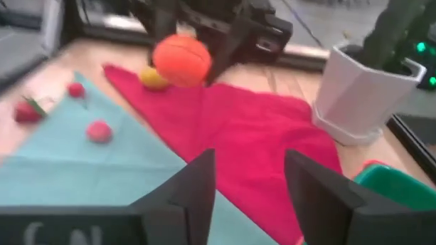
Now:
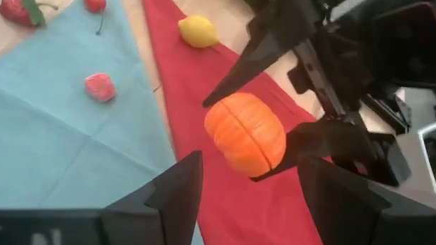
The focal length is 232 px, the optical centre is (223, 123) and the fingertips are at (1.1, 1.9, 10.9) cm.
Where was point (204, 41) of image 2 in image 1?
[163, 82]
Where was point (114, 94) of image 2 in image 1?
[111, 131]
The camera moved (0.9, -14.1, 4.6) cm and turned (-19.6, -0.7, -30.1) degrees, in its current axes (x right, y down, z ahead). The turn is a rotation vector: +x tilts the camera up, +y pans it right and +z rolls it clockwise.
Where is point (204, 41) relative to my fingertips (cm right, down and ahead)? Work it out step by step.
In image 1: (163, 82)
Lens distortion: small
Without the rotation = (163, 82) rotated by (19.6, 0.7, 30.1) degrees = (213, -34)
Disparity in y = -34 - 41 = -75 px
Pixels from centre = -34 - 123 = -157 px
Depth = (focal length · move down - pixels from centre · move ahead) / disparity = (232 · (-14.1) - (-157) · 4.6) / (-75) = (-3271.2 - (-722.2)) / (-75) = -2549 / (-75) = 34.0 cm
Right of the camera = (x - centre x) · depth / focal length = (204 - 223) · 34.0 / 232 = -2.8 cm
Down from the camera = (y - centre y) · depth / focal length = (41 - 123) · 34.0 / 232 = -12.0 cm
Offset = (right, down, depth) - fingertips = (-2.8, -12.0, 34.0) - (1.1, 1.9, 10.9) = (-3.9, -13.9, 23.1) cm
Between the fingers? no
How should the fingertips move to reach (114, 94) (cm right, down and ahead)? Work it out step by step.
In image 1: (111, 131)
Lens distortion: small
Without the rotation = (111, 131) rotated by (19.6, 0.7, 30.1) degrees = (138, -10)
Disparity in y = -10 - 94 = -104 px
Pixels from centre = -10 - 123 = -133 px
Depth = (focal length · move down - pixels from centre · move ahead) / disparity = (232 · (-14.1) - (-133) · 4.6) / (-104) = (-3271.2 - (-611.8)) / (-104) = -2659.4 / (-104) = 25.6 cm
Right of the camera = (x - centre x) · depth / focal length = (114 - 223) · 25.6 / 232 = -12.0 cm
Down from the camera = (y - centre y) · depth / focal length = (94 - 123) · 25.6 / 232 = -3.2 cm
Offset = (right, down, depth) - fingertips = (-12.0, -3.2, 25.6) - (1.1, 1.9, 10.9) = (-13.1, -5.1, 14.7) cm
Between the fingers? no
